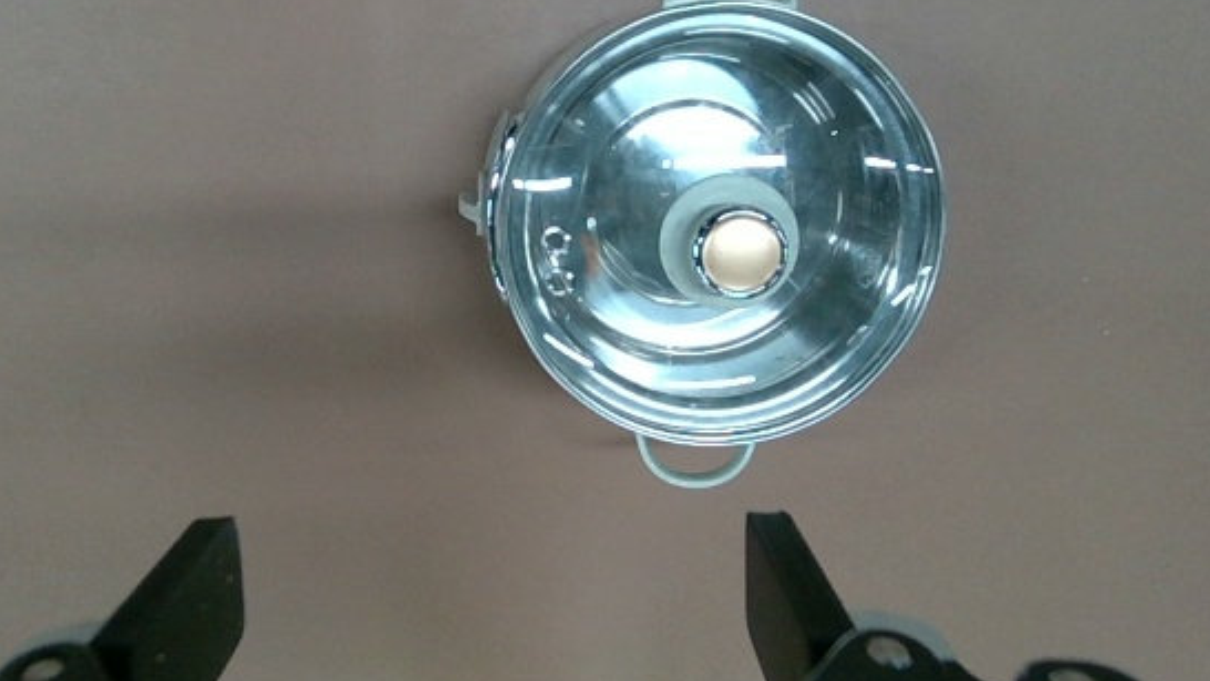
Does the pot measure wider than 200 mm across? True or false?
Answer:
true
